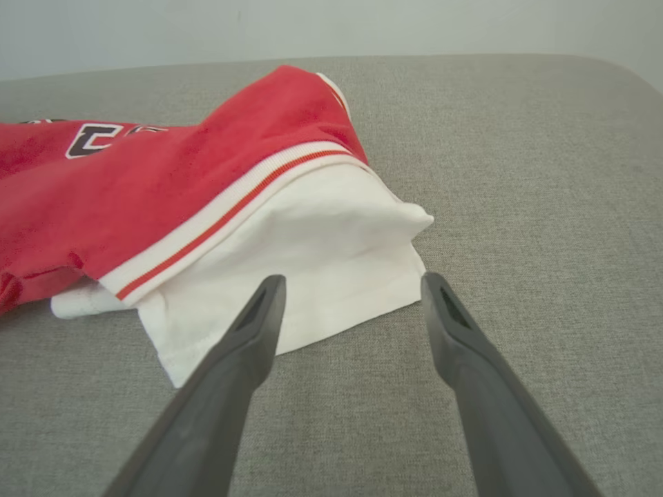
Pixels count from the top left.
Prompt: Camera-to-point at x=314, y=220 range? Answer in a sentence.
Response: The estimated depth of the point at x=314, y=220 from the camera is 15.6cm.

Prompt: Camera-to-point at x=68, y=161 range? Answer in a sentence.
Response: The estimated depth of the point at x=68, y=161 from the camera is 19.8cm.

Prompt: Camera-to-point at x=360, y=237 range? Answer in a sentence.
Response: The estimated depth of the point at x=360, y=237 from the camera is 16.6cm.

